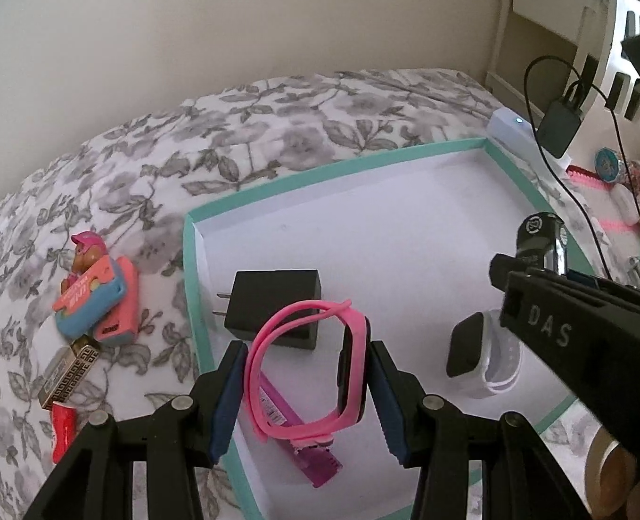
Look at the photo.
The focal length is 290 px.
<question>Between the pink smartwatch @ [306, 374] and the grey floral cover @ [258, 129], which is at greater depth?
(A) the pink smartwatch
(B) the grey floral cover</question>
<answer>B</answer>
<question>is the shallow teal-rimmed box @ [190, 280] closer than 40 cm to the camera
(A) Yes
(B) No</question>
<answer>A</answer>
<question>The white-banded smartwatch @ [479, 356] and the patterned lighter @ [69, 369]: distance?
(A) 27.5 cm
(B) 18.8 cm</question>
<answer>A</answer>
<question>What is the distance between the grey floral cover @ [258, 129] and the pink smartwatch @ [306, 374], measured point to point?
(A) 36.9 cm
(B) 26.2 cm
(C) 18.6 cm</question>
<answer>B</answer>
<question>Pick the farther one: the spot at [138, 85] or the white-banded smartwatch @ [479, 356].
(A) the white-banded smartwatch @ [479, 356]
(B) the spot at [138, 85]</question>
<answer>B</answer>
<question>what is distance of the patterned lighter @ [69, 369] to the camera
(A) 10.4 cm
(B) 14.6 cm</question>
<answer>B</answer>
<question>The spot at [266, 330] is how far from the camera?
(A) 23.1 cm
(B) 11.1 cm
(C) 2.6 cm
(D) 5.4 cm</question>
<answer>B</answer>
